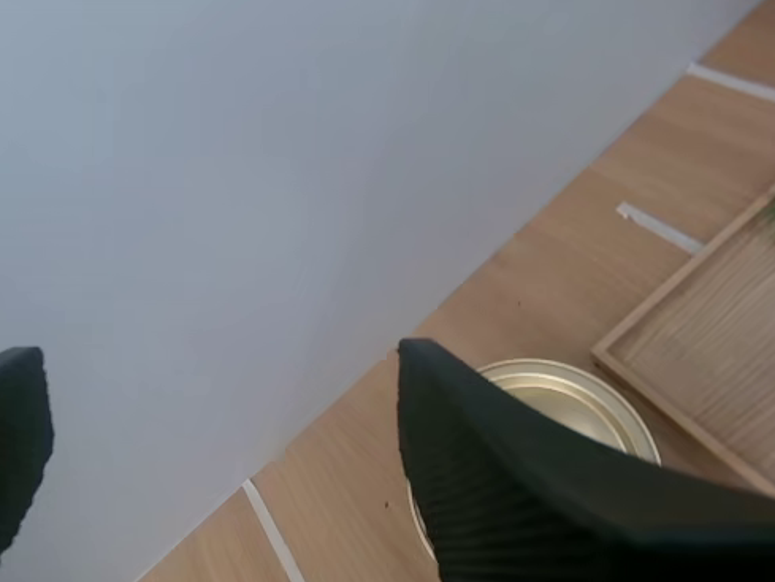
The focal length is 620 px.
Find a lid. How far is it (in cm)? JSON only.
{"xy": [563, 392], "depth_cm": 44.1}
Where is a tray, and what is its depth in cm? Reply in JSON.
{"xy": [712, 344], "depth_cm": 46.2}
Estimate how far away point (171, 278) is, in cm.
44.8
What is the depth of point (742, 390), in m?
0.435
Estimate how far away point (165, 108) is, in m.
0.382
